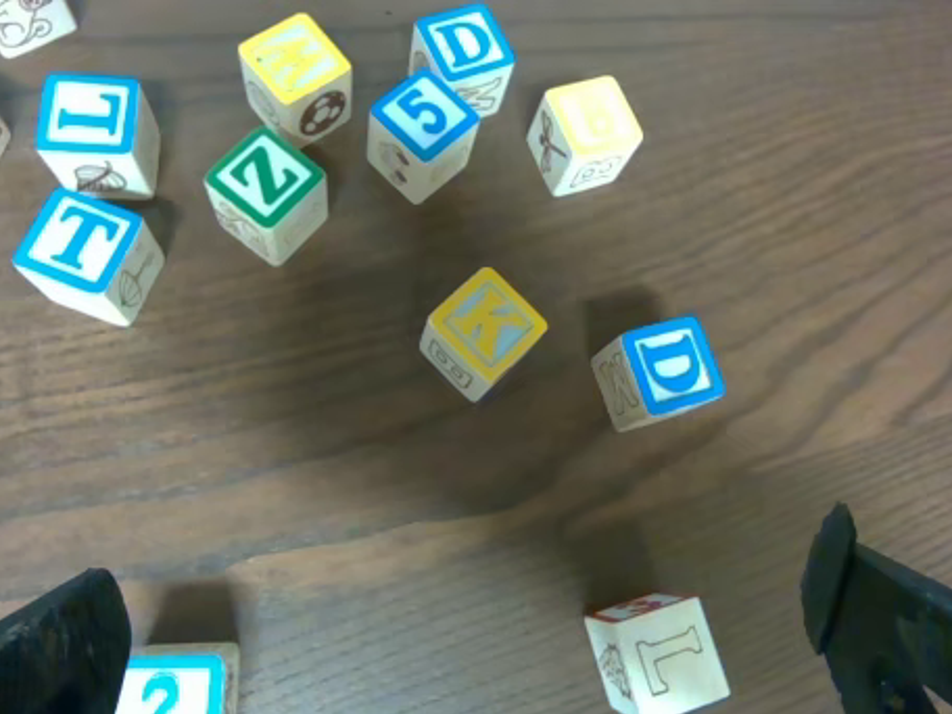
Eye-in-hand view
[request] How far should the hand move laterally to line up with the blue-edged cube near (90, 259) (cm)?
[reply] Roughly 11.3 centimetres left for the blue-edged cube near (90, 259).
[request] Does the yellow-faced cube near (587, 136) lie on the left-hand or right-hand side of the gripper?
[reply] I'm going with right.
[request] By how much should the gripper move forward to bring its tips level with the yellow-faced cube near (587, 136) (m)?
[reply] Estimated 0.195 metres.
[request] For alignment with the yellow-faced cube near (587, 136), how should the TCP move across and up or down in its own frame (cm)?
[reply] In the tool frame, pointing the fingers straight at the yellow-faced cube near (587, 136) calls for a shift of 4.9 centimetres right and 4.7 centimetres up.
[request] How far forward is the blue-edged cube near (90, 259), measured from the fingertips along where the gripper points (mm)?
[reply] That'd be 133 millimetres.
